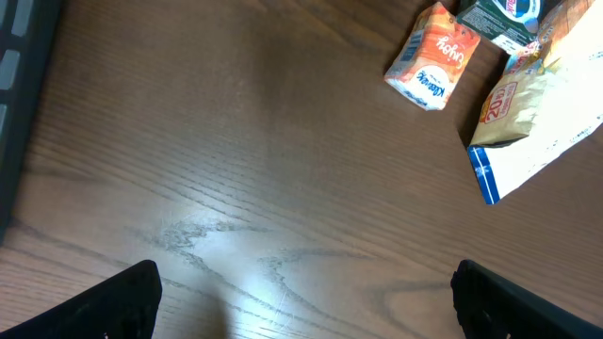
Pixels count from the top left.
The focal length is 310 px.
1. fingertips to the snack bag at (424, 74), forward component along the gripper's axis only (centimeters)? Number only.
18.6
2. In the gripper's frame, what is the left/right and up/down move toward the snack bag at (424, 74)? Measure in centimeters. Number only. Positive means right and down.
(9.9, -3.3)
